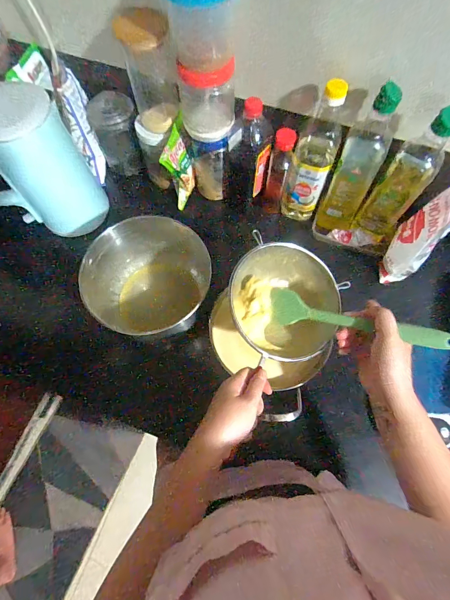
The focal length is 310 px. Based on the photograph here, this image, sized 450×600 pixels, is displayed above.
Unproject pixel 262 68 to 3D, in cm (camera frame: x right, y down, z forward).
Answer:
(6.1, -38.0, 51.1)

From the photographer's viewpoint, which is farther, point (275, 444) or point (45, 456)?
point (45, 456)

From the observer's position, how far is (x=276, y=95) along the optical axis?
53.3cm

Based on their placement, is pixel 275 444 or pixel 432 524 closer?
pixel 432 524

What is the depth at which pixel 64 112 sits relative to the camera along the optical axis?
61.7cm

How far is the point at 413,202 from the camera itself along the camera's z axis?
1.862 ft

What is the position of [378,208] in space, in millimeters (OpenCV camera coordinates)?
(294, -175, 593)

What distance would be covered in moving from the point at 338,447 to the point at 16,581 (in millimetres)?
1406

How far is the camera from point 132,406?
2.123 feet

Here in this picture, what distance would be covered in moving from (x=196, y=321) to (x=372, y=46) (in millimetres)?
527

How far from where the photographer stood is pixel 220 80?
1.717 feet

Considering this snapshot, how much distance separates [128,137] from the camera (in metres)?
0.669

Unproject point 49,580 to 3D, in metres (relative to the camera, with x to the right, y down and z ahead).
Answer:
(-0.653, 1.040, 1.153)

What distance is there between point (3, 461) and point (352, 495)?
4.615ft

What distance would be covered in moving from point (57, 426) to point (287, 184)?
1301 mm

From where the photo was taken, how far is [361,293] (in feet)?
2.264

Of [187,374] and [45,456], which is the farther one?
[45,456]

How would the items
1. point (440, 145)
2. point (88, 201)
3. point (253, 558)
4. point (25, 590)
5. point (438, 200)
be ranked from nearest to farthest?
point (253, 558) → point (440, 145) → point (438, 200) → point (88, 201) → point (25, 590)

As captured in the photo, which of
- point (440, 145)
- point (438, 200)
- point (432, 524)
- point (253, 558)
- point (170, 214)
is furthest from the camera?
point (170, 214)

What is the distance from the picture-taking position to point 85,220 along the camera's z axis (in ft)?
2.247

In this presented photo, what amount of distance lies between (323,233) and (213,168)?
0.272 metres

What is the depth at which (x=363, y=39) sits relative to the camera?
0.450 metres

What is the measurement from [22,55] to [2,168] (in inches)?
11.05
